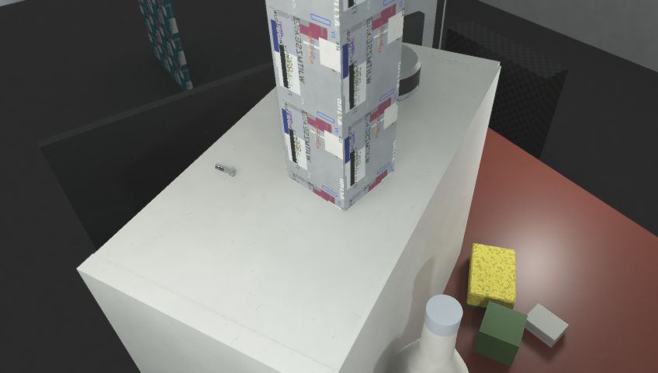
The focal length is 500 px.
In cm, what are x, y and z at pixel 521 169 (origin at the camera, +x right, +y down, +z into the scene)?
(38.0, -3.5, 98.7)

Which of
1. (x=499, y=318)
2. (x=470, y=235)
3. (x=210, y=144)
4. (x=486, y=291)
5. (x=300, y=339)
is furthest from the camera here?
(x=210, y=144)

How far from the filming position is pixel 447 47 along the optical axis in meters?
2.187

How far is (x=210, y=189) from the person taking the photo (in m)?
0.460

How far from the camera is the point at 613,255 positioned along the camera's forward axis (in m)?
0.824

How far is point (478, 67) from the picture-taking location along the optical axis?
0.601 m

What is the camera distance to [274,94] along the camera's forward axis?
575 millimetres

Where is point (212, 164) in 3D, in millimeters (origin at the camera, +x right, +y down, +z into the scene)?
(-114, -22, 487)

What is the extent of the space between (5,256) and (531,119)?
2.223 metres

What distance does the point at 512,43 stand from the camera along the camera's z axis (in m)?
2.004

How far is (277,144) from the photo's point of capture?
1.659 ft

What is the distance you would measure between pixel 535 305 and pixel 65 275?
187.1 centimetres

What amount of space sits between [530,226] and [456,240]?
22.0 centimetres

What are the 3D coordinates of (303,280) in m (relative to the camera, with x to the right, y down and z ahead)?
(-0.019, 0.072, 0.382)

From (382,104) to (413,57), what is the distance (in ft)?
0.593

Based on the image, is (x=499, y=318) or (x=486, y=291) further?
(x=486, y=291)

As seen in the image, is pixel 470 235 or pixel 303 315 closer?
pixel 303 315

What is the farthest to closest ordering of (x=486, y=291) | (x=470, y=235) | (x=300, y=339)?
(x=470, y=235)
(x=486, y=291)
(x=300, y=339)

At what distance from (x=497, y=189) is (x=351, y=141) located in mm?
636

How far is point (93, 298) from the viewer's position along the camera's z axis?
1.916m

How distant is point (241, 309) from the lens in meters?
0.365

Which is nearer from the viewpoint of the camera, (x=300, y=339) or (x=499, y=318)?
(x=300, y=339)

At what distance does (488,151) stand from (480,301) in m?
0.388
